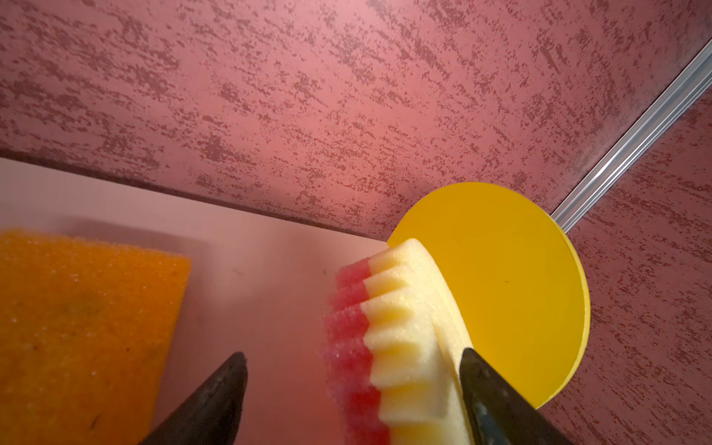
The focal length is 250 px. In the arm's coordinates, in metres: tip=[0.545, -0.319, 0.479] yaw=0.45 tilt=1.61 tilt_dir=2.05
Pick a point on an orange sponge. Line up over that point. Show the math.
Orange sponge: at (90, 299)
Going straight down, the gripper lands at: (354, 362)
Gap right in the picture: about -0.100 m
Gap up in the picture: about 0.012 m
Picture right, in the arm's axes = (cos(yaw), sin(yaw)) = (cos(0.45), sin(0.45)) = (0.900, 0.435)
Picture up, in the arm's axes = (-sin(yaw), cos(yaw)) = (-0.435, 0.900)
Move = gap right * picture right + gap up * picture up = -0.100 * (0.900, 0.435) + 0.012 * (-0.435, 0.900) = (-0.095, -0.033) m
Target = tip + move = (0.545, -0.319) + (-0.095, -0.033) = (0.450, -0.352) m
Distance to move = sqrt((-0.095)^2 + (-0.033)^2) = 0.101 m
Lined up before moving (within 0.02 m)? 0.101 >= 0.02, so no
